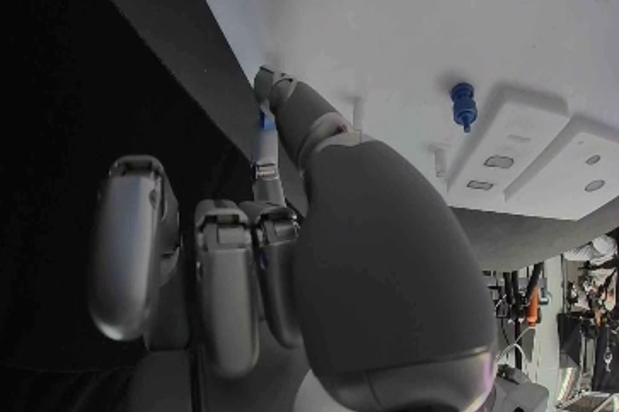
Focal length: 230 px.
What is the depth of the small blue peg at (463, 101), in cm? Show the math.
Actual span ≈ 2.3 cm
Opposite edges: (461, 82), (467, 131)
Span in pixels = √((467 − 461)² + (131 − 82)²) = 49 px
Distance = focal length × actual span / span in pixels = 230 × 2.3 / 49 = 10.8 cm
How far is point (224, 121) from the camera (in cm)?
21.2
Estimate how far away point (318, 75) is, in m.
0.134
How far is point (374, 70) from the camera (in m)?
0.121
